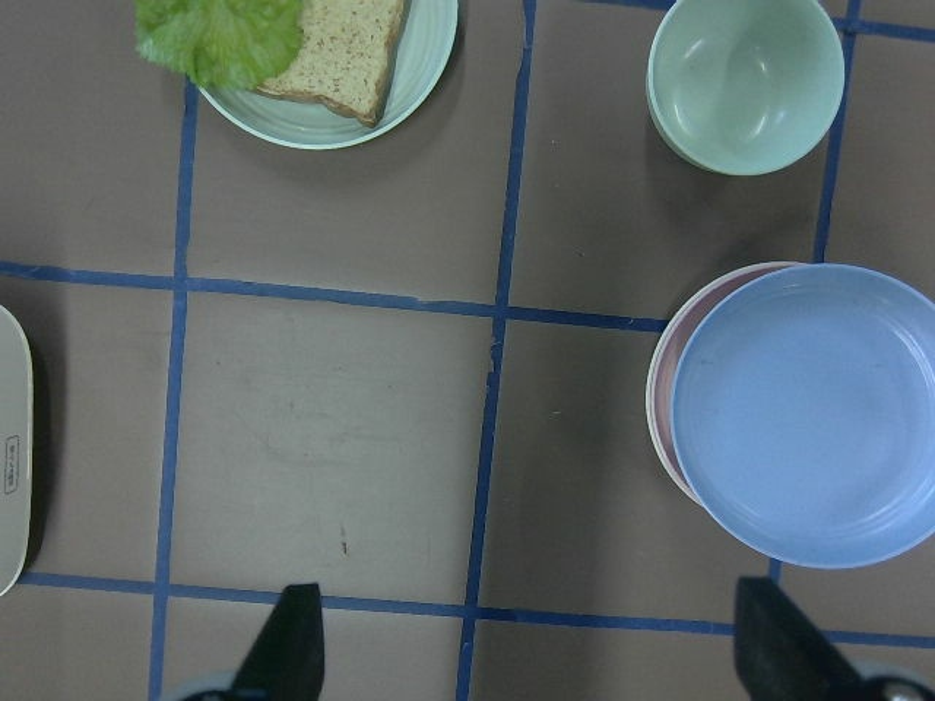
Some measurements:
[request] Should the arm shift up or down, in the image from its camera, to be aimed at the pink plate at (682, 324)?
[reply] up
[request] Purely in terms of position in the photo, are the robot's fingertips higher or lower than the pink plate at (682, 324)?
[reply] lower
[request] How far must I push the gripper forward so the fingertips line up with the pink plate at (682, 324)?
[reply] 34.1 cm
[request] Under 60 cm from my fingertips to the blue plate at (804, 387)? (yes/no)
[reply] yes
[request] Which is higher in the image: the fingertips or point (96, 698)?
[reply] the fingertips
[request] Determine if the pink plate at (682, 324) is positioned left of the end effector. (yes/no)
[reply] no
